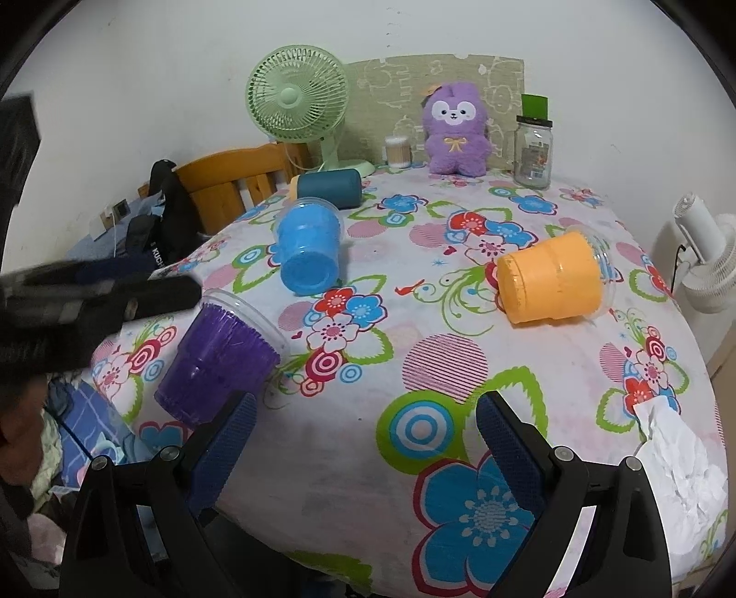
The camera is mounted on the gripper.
Input: Going from the orange cup at (563, 277) to the blue cup at (307, 227), what are the camera-frame left/right, up/down and forward/back distances? I need it in millimetres. No need to be exact.
Output: left: 189mm; up: 54mm; forward: 88mm
Input: Is the blue cup at (307, 227) too wide for fingers limited to a 100mm opening? Return a boolean.
Output: false
Input: To get to the green fan, must the orange cup at (563, 277) move right or left in the picture?
Output: left
Input: In the image, is the blue cup at (307, 227) up or down from the green fan?
Output: down
Input: Going by the photo, to move the orange cup at (563, 277) to where the purple cup at (231, 349) is, would you go right or left?
Output: left
